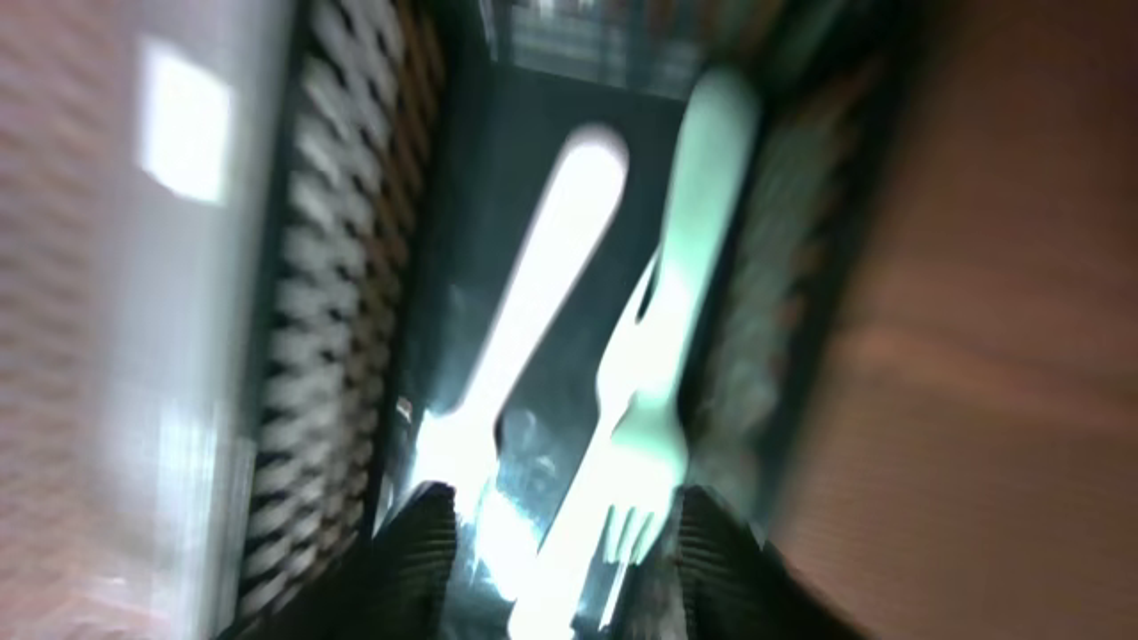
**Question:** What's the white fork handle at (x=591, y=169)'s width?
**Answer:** 0.021m.

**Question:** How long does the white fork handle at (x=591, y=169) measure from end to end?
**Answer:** 0.110m.

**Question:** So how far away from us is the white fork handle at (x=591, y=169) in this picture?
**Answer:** 0.185m.

